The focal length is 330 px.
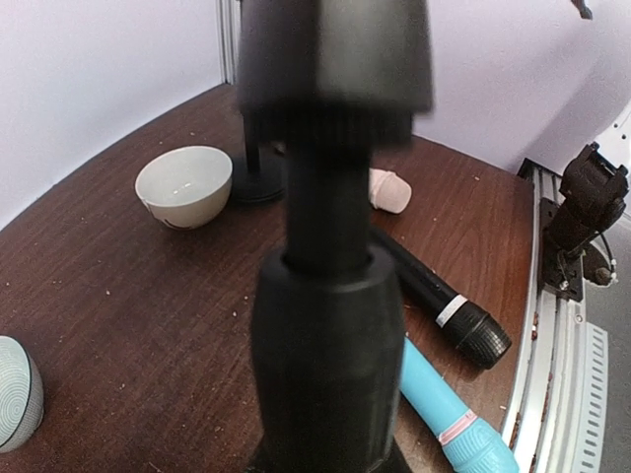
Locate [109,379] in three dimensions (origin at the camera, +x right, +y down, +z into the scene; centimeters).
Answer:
(-20.0, 12.4, 24.8)

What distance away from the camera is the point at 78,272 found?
0.324m

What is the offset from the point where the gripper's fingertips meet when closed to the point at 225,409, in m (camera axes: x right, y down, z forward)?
(-0.084, 0.083, 0.154)

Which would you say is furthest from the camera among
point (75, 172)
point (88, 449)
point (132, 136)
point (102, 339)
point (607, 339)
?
point (132, 136)

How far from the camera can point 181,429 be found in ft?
0.756

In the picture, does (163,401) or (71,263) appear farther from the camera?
(71,263)

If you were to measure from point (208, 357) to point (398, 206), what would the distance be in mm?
276

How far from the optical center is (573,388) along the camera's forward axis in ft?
0.851

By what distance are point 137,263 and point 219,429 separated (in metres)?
0.211

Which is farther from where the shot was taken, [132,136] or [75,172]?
[132,136]

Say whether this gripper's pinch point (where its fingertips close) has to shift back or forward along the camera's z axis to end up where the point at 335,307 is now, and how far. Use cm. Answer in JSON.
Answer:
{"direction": "back", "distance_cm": 4.2}

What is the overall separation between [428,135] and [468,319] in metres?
0.460

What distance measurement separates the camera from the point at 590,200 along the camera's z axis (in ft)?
0.980

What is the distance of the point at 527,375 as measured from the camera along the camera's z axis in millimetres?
276

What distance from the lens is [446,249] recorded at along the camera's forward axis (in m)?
0.384

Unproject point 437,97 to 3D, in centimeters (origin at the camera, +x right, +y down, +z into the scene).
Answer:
(21.4, -28.3, 56.2)

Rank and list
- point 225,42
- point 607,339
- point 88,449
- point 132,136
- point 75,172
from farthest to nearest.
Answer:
1. point 225,42
2. point 132,136
3. point 75,172
4. point 607,339
5. point 88,449

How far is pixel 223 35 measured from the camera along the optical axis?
657 millimetres

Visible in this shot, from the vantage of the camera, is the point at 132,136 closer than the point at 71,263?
No

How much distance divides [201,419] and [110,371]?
103mm

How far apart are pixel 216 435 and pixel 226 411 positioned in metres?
0.023

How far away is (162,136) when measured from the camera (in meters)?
0.530

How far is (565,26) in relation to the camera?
35.6cm

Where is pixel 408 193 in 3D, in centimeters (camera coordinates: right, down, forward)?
(10.5, -6.5, 40.0)

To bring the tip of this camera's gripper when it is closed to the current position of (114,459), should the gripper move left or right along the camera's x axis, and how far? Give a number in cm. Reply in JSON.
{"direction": "left", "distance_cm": 17.7}

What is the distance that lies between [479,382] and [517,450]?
0.077 metres

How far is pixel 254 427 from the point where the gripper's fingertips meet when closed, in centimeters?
18.4
